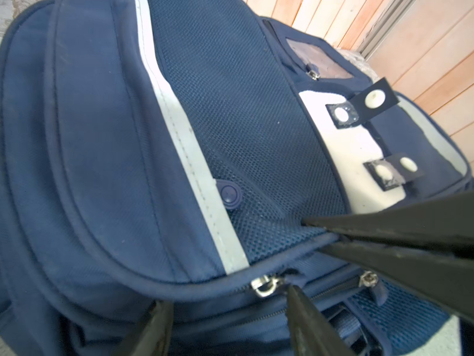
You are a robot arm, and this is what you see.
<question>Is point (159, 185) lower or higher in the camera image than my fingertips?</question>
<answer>higher</answer>
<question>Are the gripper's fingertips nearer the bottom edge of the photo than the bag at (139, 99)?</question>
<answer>yes</answer>
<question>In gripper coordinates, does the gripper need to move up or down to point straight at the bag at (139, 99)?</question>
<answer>up</answer>
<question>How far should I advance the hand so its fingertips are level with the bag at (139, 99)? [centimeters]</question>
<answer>5.0 cm</answer>
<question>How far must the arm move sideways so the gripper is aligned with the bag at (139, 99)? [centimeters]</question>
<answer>left: 4.6 cm</answer>
